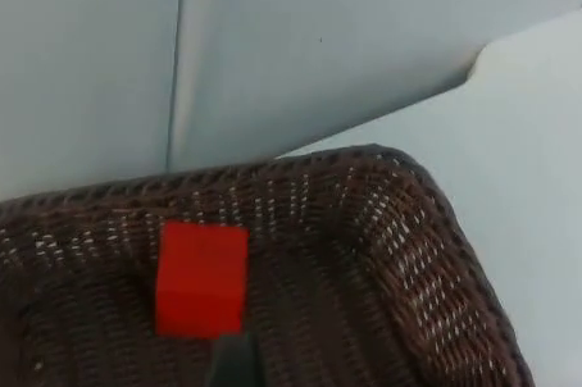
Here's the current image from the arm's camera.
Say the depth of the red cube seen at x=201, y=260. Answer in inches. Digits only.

17.5

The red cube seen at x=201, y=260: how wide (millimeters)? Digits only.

49

